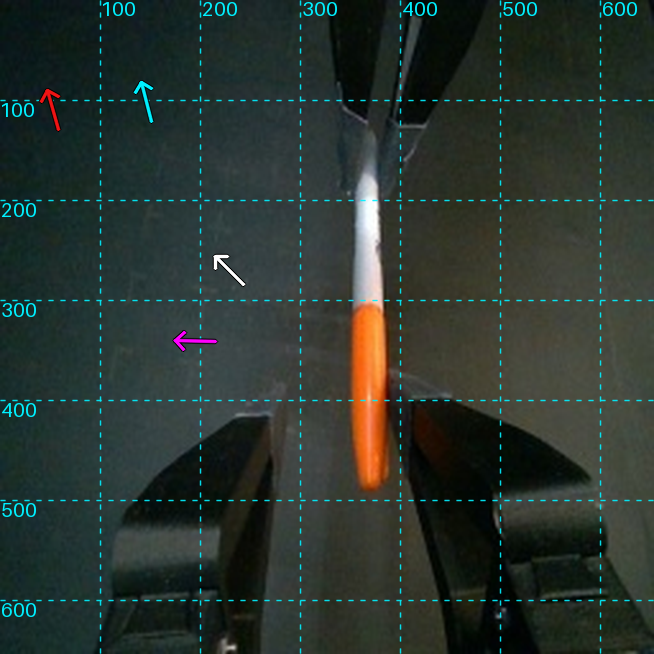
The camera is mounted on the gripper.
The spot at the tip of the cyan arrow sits three hundred twenty-nine millimetres from the camera.
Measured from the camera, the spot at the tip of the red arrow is three hundred eighteen millimetres away.
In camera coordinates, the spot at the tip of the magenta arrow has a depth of two hundred seventy millimetres.
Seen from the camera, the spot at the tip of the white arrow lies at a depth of two hundred ninety-one millimetres.
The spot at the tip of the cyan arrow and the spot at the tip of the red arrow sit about seventy-two millimetres from each other.
